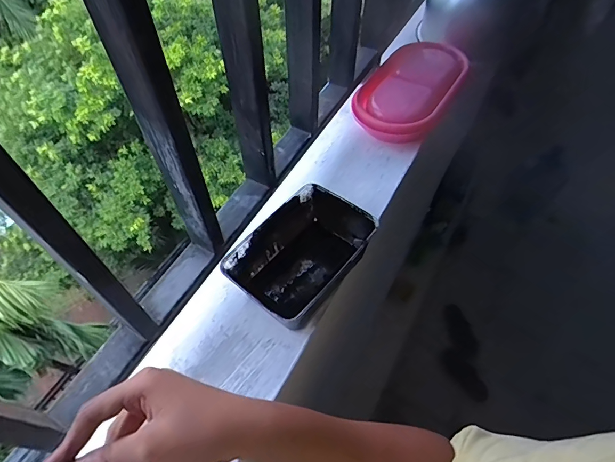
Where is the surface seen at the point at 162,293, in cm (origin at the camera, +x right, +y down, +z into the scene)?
(-15.8, 6.8, 43.2)

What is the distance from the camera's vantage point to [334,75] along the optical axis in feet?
2.034

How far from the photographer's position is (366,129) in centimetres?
64.8

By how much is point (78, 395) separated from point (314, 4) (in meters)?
0.458

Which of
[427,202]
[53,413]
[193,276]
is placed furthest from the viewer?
[427,202]

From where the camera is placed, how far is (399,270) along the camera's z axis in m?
1.871

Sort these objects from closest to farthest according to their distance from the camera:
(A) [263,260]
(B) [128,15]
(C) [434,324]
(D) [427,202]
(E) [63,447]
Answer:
1. (B) [128,15]
2. (E) [63,447]
3. (A) [263,260]
4. (D) [427,202]
5. (C) [434,324]

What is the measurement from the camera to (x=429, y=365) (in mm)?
1874

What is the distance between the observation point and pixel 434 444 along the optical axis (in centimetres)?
36.9

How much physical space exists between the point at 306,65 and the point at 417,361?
166.8 cm

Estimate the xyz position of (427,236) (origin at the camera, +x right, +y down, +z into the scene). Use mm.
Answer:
(562, 24, 1852)

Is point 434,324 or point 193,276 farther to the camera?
point 434,324

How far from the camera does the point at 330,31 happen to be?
1.861 feet

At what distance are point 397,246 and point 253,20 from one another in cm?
157.4

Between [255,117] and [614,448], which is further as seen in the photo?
[255,117]

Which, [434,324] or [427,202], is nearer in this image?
[427,202]

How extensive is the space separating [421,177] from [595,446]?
143.9cm

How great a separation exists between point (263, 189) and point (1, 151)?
1.071 ft

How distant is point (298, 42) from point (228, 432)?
41.2 centimetres

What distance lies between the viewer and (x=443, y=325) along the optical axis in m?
2.014

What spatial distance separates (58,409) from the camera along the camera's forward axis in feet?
1.200

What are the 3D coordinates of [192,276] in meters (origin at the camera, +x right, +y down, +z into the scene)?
(-0.129, 0.051, 0.443)

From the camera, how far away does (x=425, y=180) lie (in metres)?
1.638
